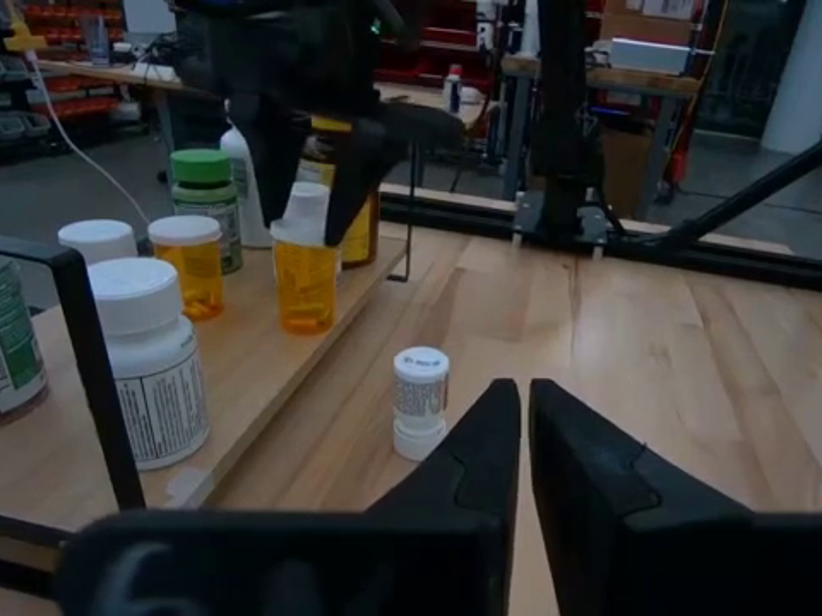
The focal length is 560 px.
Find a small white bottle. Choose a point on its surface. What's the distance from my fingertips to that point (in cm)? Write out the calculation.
Where the fingertips would meet: pixel (531, 410), depth: about 11.0 cm
Small white bottle: pixel (146, 327), depth: about 24.5 cm
Ahead = object depth - fingertip depth = 24.5 - 11.0 = 13.5 cm
Right of the fingertips: about -15.8 cm
Down from the fingertips: about -1.3 cm
Total distance = sqrt(ahead^2 + right^2 + down^2) = sqrt(13.5^2 + (-15.8)^2 + (-1.3)^2) = 20.8 cm
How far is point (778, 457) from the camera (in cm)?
40.3
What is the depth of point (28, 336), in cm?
29.3
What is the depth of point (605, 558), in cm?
6.5
